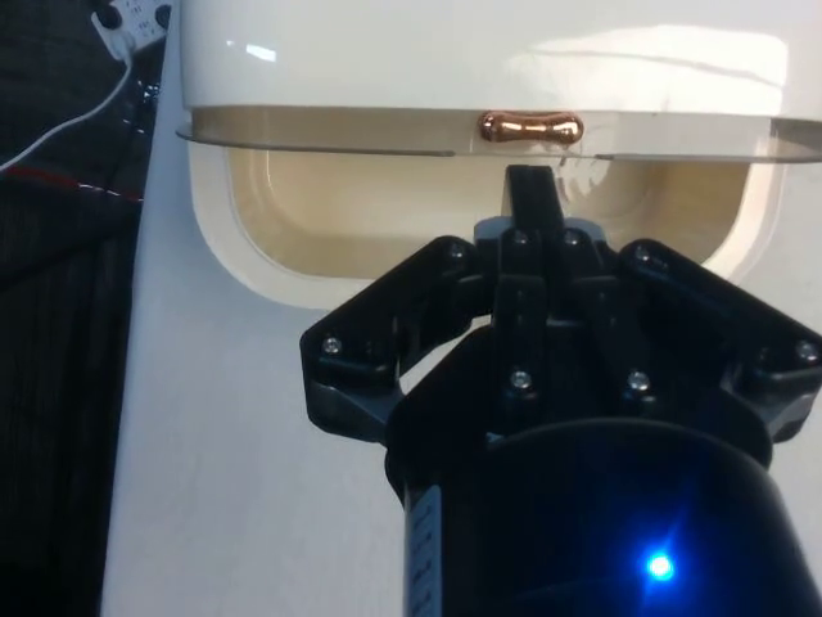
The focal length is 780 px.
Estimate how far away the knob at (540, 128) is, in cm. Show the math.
True size: about 4.5 cm
Edge pixels: (478, 127), (583, 129)
Apparent size = sqrt((583 - 478)^2 + (129 - 127)^2) = 105 px
Depth = focal length * true size / apparent size = 780 * 4.5 / 105 = 33.4 cm
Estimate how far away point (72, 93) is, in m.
1.38
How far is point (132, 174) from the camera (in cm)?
141.0
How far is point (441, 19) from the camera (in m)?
0.32
